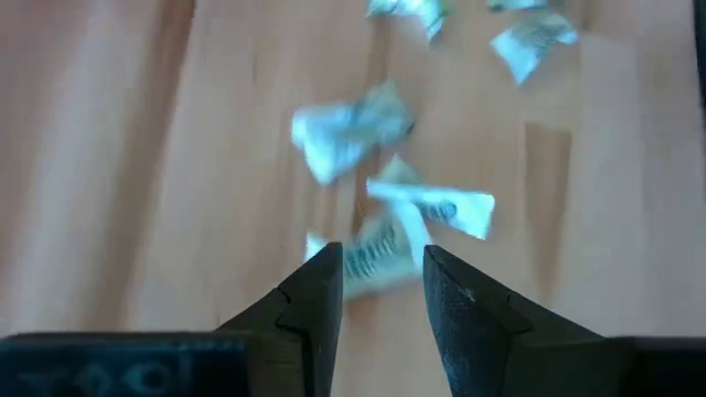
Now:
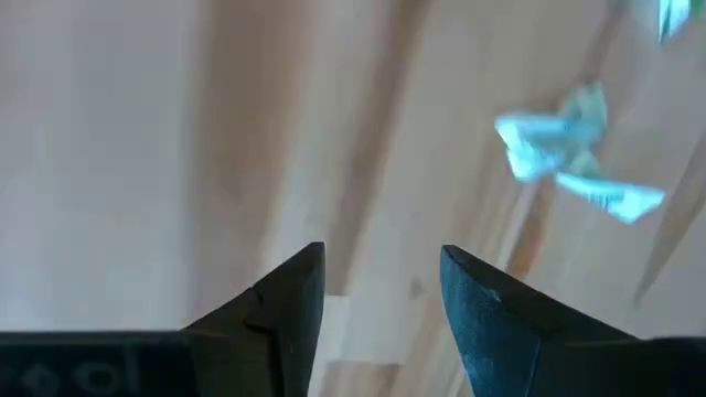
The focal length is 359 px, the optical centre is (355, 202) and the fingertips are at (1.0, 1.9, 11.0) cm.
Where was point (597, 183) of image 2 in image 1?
[420, 192]
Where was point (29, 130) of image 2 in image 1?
out of view
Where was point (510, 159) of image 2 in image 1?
[310, 157]
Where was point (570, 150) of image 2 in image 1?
[373, 143]
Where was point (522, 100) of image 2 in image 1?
[311, 99]
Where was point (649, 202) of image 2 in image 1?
[487, 208]
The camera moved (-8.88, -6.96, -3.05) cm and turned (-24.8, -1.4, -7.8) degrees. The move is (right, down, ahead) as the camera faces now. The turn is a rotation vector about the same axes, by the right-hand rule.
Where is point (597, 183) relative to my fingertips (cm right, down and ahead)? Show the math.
Same point in image 1: (420, 192)
Lens distortion: small
Corrected for the turn = (420, 192) rotated by (24.8, 1.4, 7.8) degrees = (449, 35)
Disparity in x = 449 - 597 = -148 px
Pixels from centre = 449 - 355 = 94 px
Depth = (focal length * move right - pixels from centre * move ahead) / disparity = (359 * (-8.88) - 94 * (-3.05)) / (-148) = (-3187.92 - (-286.7)) / (-148) = -2901.22 / (-148) = 19.6 cm
Right of the camera ≈ 13.4 cm
Down from the camera ≈ -1.0 cm
Offset = (right, down, depth) - fingertips = (13.4, -1.0, 19.6) - (1.0, 1.9, 11.0) = (12.4, -2.9, 8.6) cm
If I closed now, would that point be between the fingertips? no
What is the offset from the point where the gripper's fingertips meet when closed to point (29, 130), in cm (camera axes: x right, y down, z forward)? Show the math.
Same point in image 1: out of view, so can't triangulate
Estimated depth ≈ 13.6 cm
Right of the camera ≈ -12.5 cm
Down from the camera ≈ -2.7 cm
Offset = (right, down, depth) - fingertips = (-12.5, -2.7, 13.6) - (1.0, 1.9, 11.0) = (-13.5, -4.6, 2.6) cm
If I closed now, would that point be between the fingertips? no
